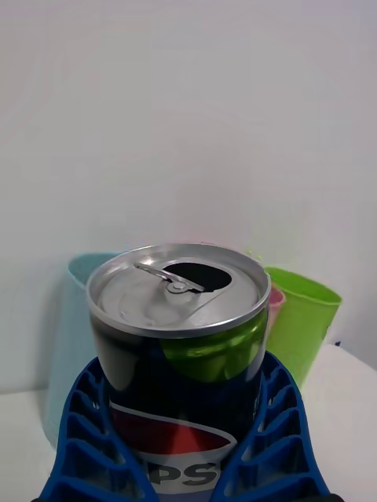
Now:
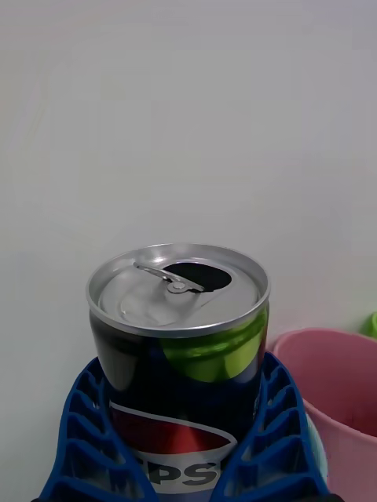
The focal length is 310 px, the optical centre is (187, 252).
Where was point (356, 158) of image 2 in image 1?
[254, 154]
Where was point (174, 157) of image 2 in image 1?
[144, 120]
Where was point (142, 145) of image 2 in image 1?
[127, 108]
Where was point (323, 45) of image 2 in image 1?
[240, 81]
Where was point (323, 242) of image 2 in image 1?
[229, 204]
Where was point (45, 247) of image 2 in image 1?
[58, 152]
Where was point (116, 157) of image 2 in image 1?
[111, 110]
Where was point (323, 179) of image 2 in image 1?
[232, 161]
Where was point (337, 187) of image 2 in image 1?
[241, 169]
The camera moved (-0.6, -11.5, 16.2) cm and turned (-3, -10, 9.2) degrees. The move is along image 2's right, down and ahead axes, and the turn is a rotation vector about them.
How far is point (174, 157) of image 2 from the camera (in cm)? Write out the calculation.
In image 1: (144, 120)
Lens distortion: small
With the camera's turn undone = (144, 120) rotated by (3, 10, -9.2) degrees = (176, 107)
Parallax in y = 107 − 157 = -50 px
Pixels from centre = 107 − 252 = -145 px
Depth = (focal length × move down − pixels from centre × move ahead) ÷ parallax = (310 × (-11.5) − (-145) × 16.2) ÷ (-50) = (-3565 − (-2349)) ÷ (-50) = -1216 ÷ (-50) = 24.3 cm
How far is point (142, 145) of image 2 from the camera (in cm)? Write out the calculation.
In image 1: (127, 108)
Lens distortion: small
With the camera's turn undone = (127, 108) rotated by (3, 10, -9.2) degrees = (157, 99)
Parallax in y = 99 − 145 = -46 px
Pixels from centre = 99 − 252 = -153 px
Depth = (focal length × move down − pixels from centre × move ahead) ÷ parallax = (310 × (-11.5) − (-153) × 16.2) ÷ (-46) = (-3565 − (-2478.6)) ÷ (-46) = -1086.4 ÷ (-46) = 23.6 cm
